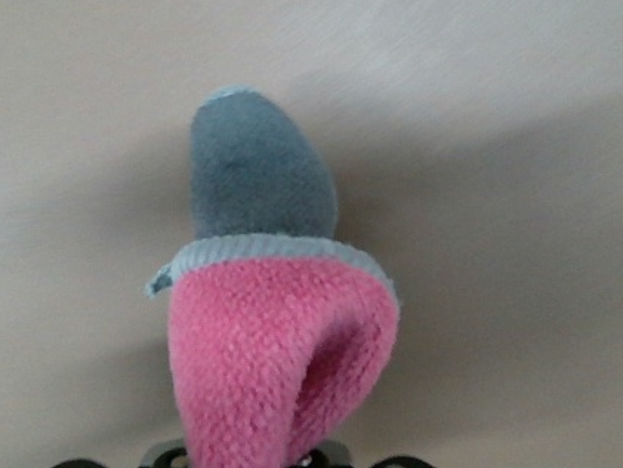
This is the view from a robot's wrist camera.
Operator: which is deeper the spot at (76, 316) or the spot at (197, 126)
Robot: the spot at (76, 316)
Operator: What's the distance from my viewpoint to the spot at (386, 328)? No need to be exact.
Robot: 5 inches
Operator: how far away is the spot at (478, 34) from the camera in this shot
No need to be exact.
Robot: 7 inches
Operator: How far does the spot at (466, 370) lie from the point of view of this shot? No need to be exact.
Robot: 8 inches
